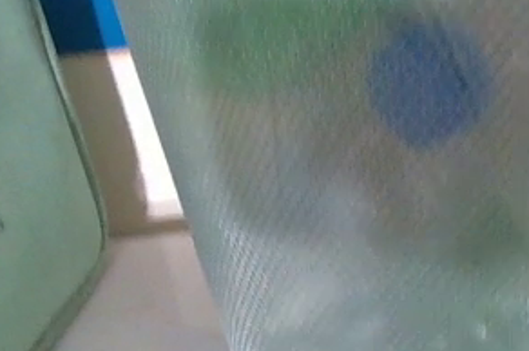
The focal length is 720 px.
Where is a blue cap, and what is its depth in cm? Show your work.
Location: (424, 85)
Edges: (385, 123), (466, 42)
Size in the image = sqrt((466 - 385)**2 + (123 - 42)**2) = 115 px
Real size ~ 3.2 cm
Depth = focal length * real size / size in the image = 720 * 3.2 / 115 = 20.0 cm
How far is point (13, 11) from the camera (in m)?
0.39
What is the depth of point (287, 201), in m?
0.23
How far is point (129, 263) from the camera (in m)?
0.49
